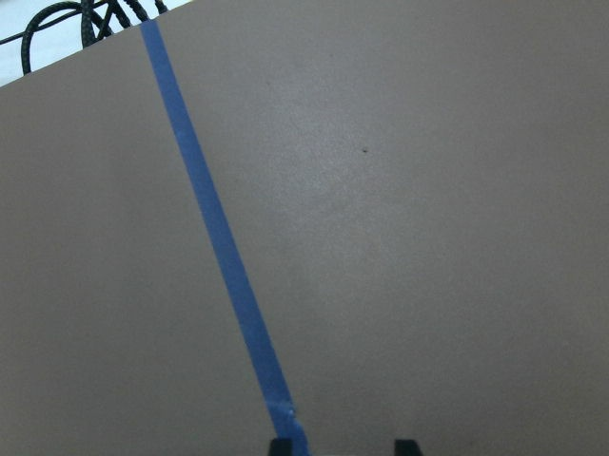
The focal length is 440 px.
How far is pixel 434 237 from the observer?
0.187 meters

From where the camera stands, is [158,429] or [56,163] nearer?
[158,429]

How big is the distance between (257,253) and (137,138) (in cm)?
9.5

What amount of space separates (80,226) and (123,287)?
42mm

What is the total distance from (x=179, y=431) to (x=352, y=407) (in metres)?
0.069

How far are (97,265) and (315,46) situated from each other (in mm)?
157

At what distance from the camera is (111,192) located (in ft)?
0.723

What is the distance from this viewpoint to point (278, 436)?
0.549 feet

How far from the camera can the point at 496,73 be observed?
8.38 inches

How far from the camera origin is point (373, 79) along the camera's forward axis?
0.729ft

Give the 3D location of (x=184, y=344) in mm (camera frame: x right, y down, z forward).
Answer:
(-51, 50, 186)

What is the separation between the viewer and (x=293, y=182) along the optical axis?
20.7 centimetres

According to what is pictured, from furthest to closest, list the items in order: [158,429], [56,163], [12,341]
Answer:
[56,163]
[12,341]
[158,429]

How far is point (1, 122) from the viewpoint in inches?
9.82

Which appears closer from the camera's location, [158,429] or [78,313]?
[158,429]

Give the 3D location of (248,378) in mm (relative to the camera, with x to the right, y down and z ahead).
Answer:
(-23, 61, 177)

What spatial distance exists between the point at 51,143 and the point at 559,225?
0.252 meters

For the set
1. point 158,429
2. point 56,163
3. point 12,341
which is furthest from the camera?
point 56,163

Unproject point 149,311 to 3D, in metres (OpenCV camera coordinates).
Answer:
(-0.069, 0.037, 0.194)

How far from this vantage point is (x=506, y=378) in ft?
0.535

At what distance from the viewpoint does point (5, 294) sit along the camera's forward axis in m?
0.207

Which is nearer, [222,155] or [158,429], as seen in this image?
[158,429]

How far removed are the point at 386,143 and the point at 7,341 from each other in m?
0.196
